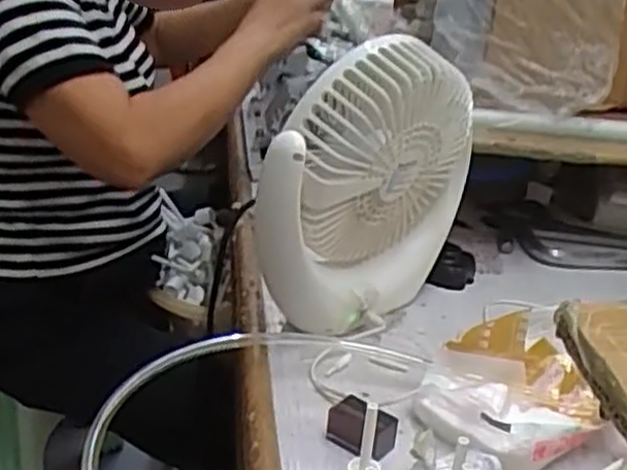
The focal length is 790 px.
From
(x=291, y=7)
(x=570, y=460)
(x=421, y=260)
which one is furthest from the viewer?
(x=291, y=7)

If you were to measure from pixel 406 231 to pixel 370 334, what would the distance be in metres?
0.09

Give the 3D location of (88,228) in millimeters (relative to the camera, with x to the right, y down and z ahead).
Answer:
(-252, -6, 899)

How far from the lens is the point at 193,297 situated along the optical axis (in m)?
0.99

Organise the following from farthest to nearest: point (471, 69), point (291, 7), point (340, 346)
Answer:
point (291, 7)
point (471, 69)
point (340, 346)

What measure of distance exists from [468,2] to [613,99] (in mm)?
180

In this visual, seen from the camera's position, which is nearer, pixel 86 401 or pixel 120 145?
pixel 120 145

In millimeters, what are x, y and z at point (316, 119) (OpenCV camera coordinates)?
(2, -74, 517)

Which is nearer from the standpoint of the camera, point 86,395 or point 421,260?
point 421,260

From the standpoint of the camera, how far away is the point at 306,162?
0.53m

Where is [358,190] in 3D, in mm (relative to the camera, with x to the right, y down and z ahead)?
(31, -31, 546)

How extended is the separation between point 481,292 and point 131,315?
44.2cm

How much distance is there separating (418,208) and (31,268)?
0.47m

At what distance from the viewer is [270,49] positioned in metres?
0.88

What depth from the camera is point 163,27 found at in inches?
41.96

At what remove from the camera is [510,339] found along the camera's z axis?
51.2 cm

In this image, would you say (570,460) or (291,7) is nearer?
(570,460)

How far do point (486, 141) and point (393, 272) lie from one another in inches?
5.82

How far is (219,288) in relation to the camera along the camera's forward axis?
1.01 metres

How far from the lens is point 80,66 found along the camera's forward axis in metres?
0.72

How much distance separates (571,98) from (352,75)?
243mm

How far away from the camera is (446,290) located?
68.6 cm

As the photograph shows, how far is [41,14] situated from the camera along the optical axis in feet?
2.38
